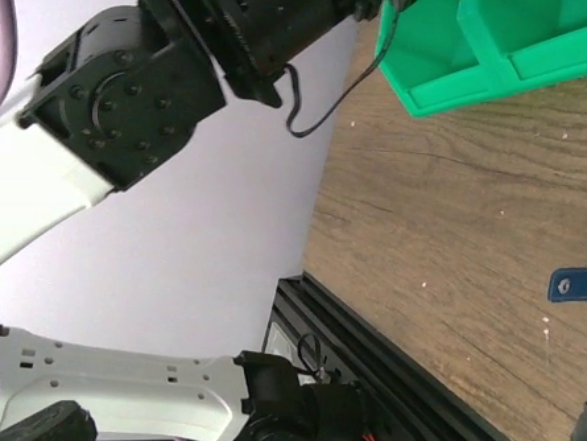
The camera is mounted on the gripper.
(1) Figure out the distance from the fingertips to the blue strap at pixel (x=573, y=284). Measure in centimetres. Digits only.
Solution: 26
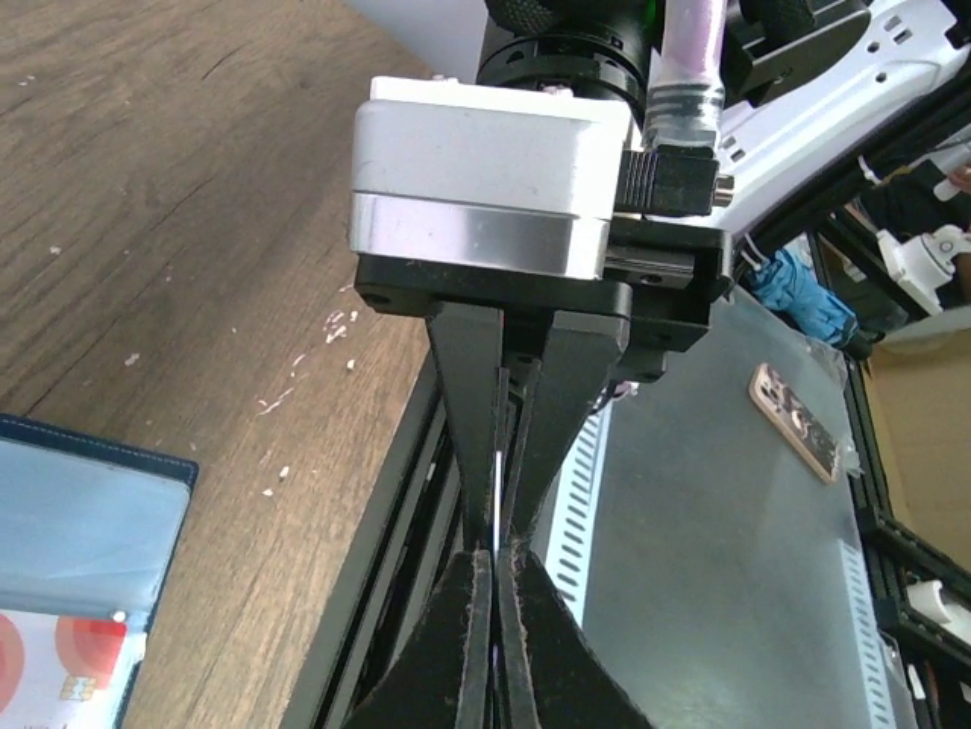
(2) Figure out the distance from the fingertips to the red-and-white card. Measure in centimetres. Digits only.
Solution: 25
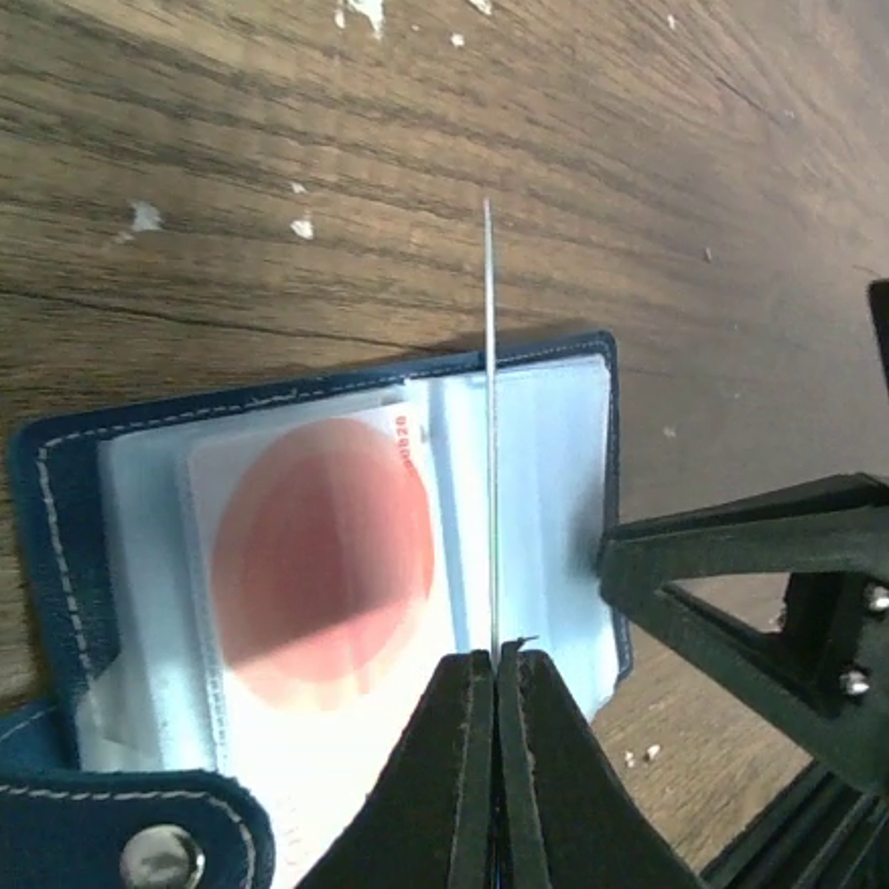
(3) Figure out the distance from the fingertips to the card holder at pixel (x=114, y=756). Measure in centimetres. Digits only.
Solution: 6
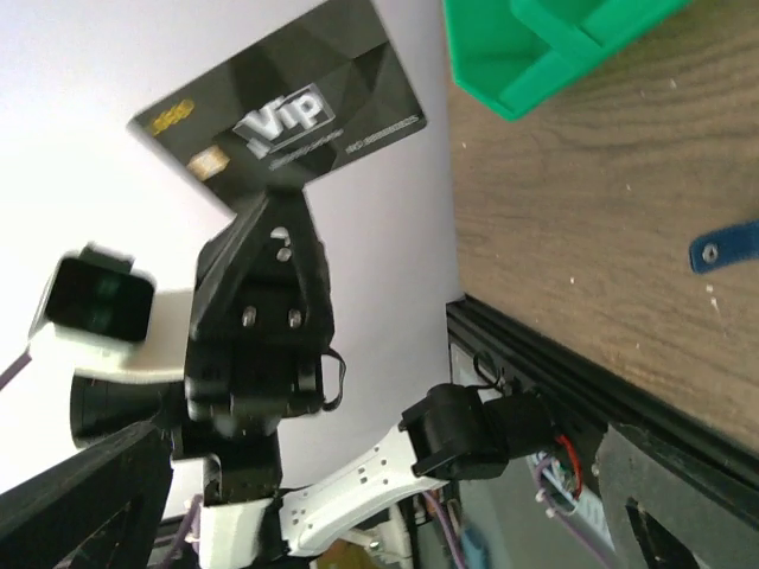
(4) Figure out the distance from the fingertips to the blue strap at pixel (x=728, y=245). Measure in centimetres. Digits only.
Solution: 24
